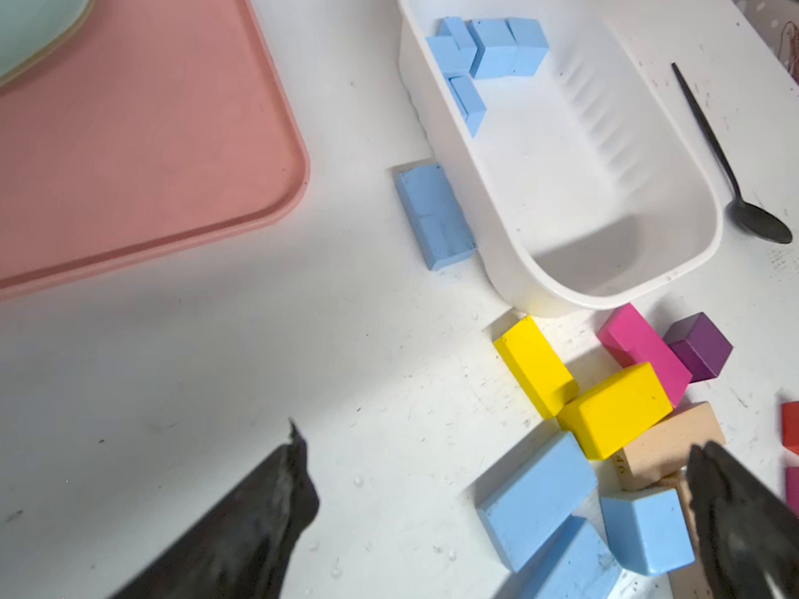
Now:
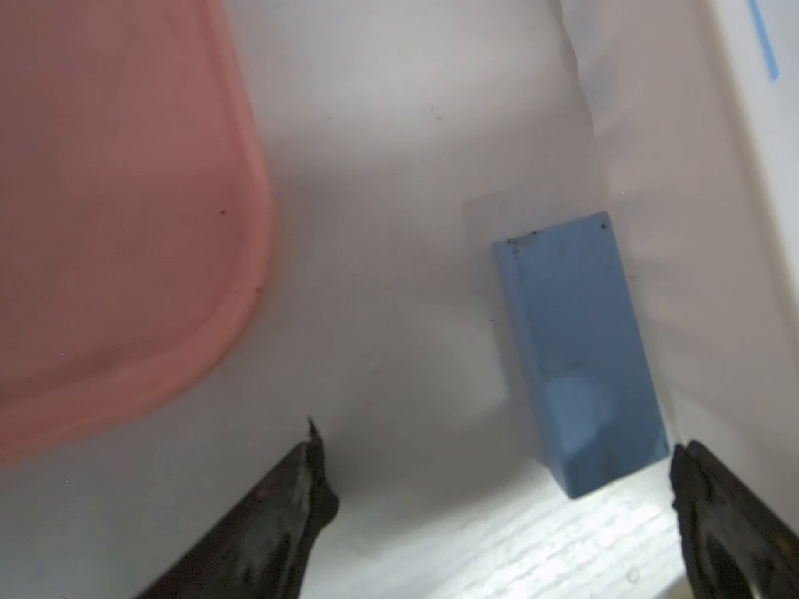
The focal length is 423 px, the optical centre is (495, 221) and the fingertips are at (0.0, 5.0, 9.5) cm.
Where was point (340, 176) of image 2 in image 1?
[329, 159]
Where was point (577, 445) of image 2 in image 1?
[434, 241]
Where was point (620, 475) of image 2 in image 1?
[454, 253]
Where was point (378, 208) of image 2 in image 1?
[345, 170]
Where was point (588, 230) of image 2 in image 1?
[431, 169]
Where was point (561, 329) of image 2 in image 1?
[424, 201]
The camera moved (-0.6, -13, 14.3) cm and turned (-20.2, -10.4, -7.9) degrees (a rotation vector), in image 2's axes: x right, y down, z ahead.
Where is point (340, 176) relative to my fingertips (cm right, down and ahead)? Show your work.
Same point in image 1: (329, 159)
Lens distortion: small
With the camera's turn undone = (329, 159) rotated by (20.2, 10.4, 7.9) degrees = (419, -20)
Shift in y = -20 - 176 = -196 px
Pixels from centre = -20 - 221 = -241 px
Depth = (focal length × move down - pixels from centre × move ahead) / shift = (423 × (-13) - (-241) × 14.3) / (-196) = (-5499 - (-3446.3)) / (-196) = -2052.7 / (-196) = 10.5 cm
Right of the camera = (x - centre x) × depth / focal length = (340 - 495) × 10.5 / 423 = -3.8 cm
Down from the camera = (y - centre y) × depth / focal length = (176 - 221) × 10.5 / 423 = -1.1 cm
Offset = (right, down, depth) - fingertips = (-3.8, -1.1, 10.5) - (0.0, 5.0, 9.5) = (-3.8, -6.1, 1.0) cm
Would the fingertips close on that exact spot? no
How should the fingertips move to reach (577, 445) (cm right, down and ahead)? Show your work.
Same point in image 1: (434, 241)
Lens distortion: small
With the camera's turn undone = (434, 241) rotated by (20.2, 10.4, 7.9) degrees = (519, 85)
Shift in y = 85 - 445 = -360 px
Pixels from centre = 85 - 221 = -136 px
Depth = (focal length × move down - pixels from centre × move ahead) / shift = (423 × (-13) - (-136) × 14.3) / (-360) = (-5499 - (-1944.8)) / (-360) = -3554.2 / (-360) = 9.9 cm
Right of the camera ≈ 1.9 cm
Down from the camera ≈ 4.9 cm
Offset = (right, down, depth) - fingertips = (1.9, 4.9, 9.9) - (0.0, 5.0, 9.5) = (1.9, -0.1, 0.4) cm
Would the fingertips close on that exact spot? yes
